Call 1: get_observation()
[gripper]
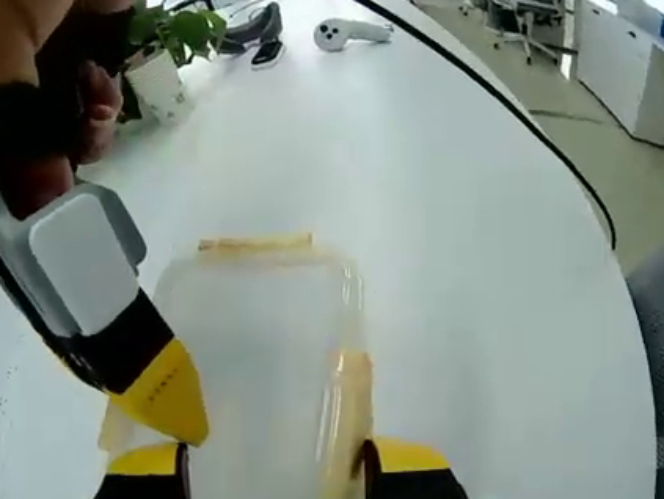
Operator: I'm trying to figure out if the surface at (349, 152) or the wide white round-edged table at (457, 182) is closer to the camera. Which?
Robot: The wide white round-edged table at (457, 182)
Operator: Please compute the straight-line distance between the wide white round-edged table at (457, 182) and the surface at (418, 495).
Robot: 25.2 centimeters
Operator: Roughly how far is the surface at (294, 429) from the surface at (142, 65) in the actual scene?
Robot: 47.8 centimeters
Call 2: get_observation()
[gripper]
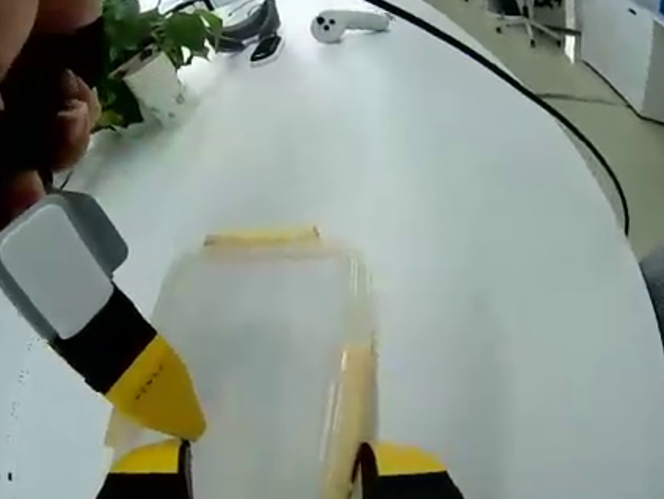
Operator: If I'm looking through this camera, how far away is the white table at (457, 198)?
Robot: 24.3 centimeters
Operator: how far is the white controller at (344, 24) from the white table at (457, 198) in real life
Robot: 41.4 centimeters
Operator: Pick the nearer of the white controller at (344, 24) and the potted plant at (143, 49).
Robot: The potted plant
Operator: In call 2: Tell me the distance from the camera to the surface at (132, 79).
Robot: 36.3 centimeters
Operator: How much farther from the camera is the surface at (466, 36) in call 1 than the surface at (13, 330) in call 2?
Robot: 214.5 centimeters
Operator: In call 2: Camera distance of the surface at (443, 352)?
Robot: 18.1 centimeters
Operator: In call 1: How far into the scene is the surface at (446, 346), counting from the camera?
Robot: 19.1 centimeters
